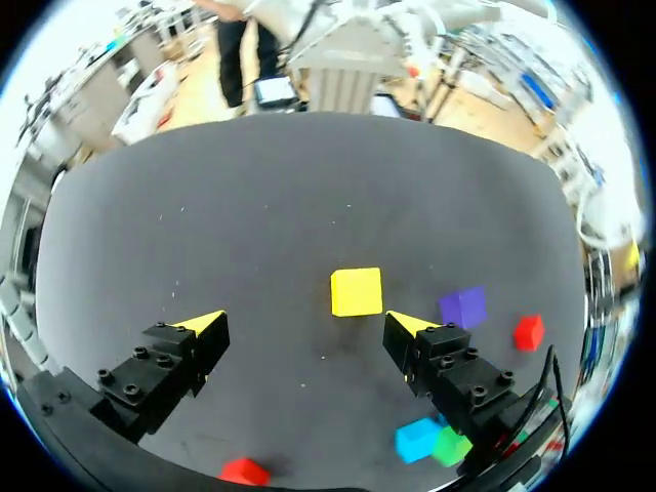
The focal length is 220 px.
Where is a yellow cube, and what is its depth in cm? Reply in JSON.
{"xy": [356, 291], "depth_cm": 13.5}
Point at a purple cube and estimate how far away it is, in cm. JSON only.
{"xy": [463, 308], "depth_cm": 13.3}
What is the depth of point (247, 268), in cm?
16.5
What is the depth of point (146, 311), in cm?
14.5
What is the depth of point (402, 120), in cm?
22.9
